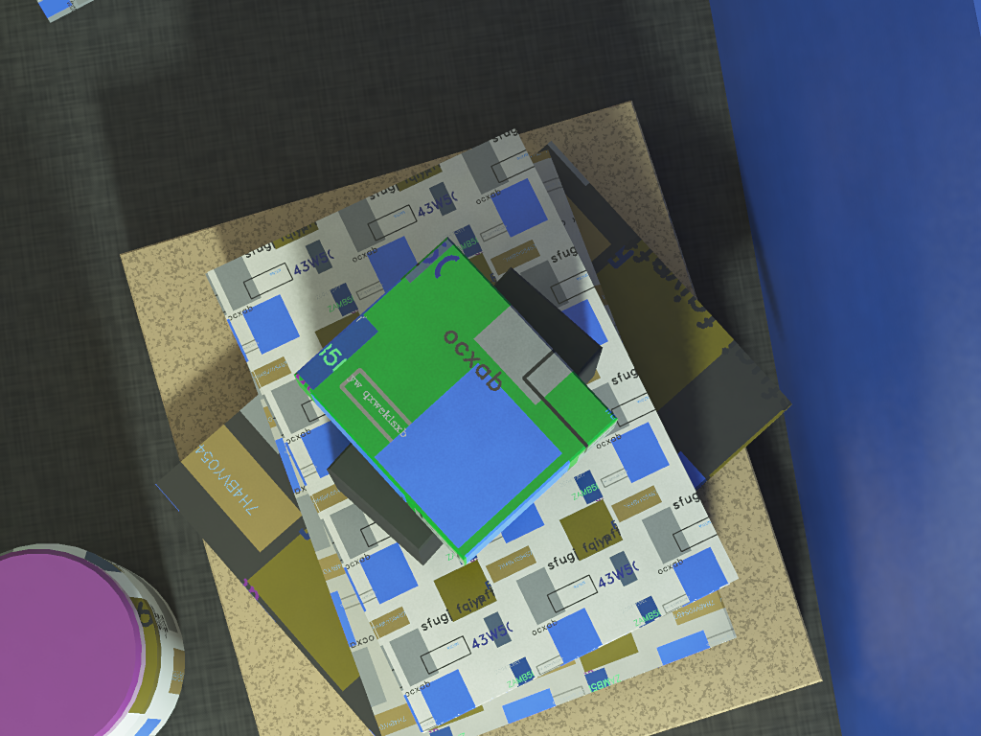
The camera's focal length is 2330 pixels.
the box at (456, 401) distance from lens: 31 inches.
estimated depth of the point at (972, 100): 24 inches.
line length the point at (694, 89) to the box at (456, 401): 12 inches.
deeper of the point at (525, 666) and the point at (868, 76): The point at (525, 666).
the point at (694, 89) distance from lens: 41 inches.
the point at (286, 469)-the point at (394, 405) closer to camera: The point at (394, 405).
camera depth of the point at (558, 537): 35 inches.
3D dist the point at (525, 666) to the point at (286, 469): 5 inches.
